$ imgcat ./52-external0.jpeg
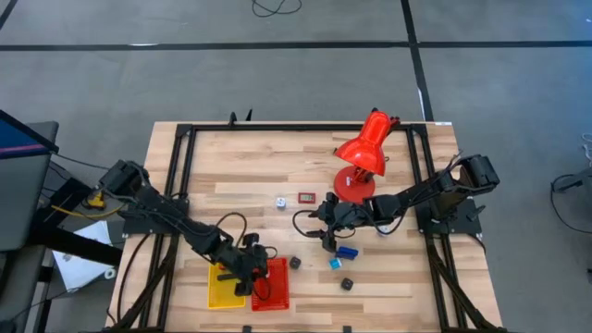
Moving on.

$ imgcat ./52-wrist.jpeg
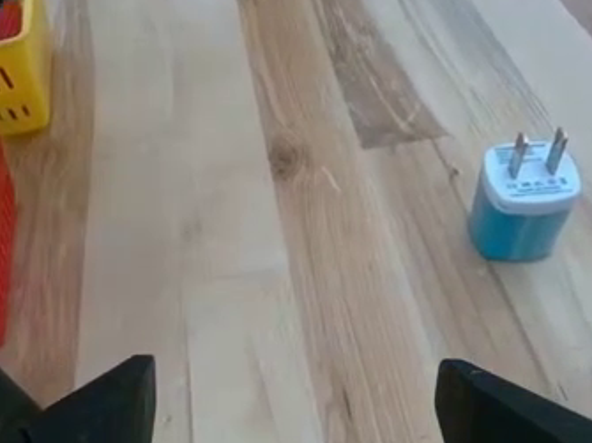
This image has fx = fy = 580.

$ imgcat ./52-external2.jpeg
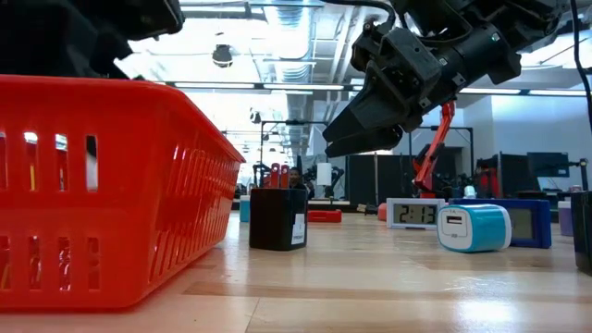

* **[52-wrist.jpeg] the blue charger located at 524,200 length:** 45 mm
